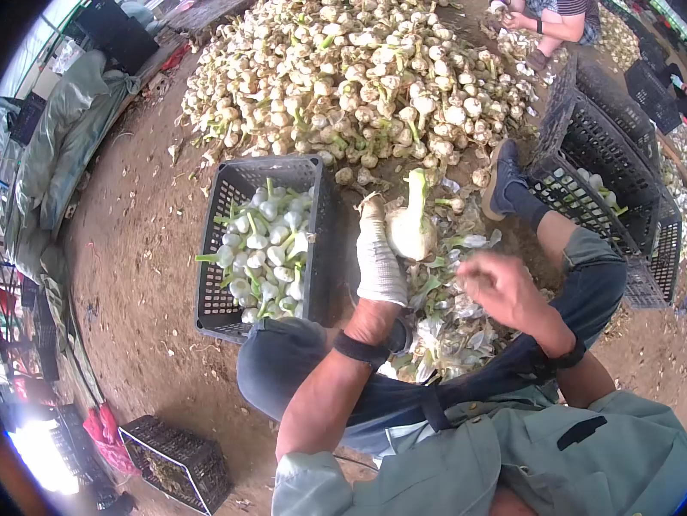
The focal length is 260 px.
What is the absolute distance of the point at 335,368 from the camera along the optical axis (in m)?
0.289

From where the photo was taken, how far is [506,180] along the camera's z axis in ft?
2.037

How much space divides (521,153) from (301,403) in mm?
954

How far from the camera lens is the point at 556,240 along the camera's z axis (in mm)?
462

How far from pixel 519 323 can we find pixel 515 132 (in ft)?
2.702

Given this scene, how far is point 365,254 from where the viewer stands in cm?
29.1

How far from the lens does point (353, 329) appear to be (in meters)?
0.294

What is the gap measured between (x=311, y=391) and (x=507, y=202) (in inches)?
26.04

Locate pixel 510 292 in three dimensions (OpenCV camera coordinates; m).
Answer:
(0.193, 0.042, 0.261)

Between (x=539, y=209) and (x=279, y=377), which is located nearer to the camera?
(x=279, y=377)

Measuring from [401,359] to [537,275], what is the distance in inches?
20.26

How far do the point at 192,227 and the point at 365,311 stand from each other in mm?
849

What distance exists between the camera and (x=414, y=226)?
0.281m

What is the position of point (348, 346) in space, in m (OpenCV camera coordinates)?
(0.005, 0.103, 0.297)

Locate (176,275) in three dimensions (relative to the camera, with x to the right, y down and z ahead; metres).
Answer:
(-0.641, 0.069, 0.861)

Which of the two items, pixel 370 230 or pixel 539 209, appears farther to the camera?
pixel 539 209

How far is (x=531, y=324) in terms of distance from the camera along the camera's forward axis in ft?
0.808

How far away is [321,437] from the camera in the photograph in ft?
0.878

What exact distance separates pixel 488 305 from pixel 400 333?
36.3cm

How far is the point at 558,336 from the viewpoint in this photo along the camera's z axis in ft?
0.763
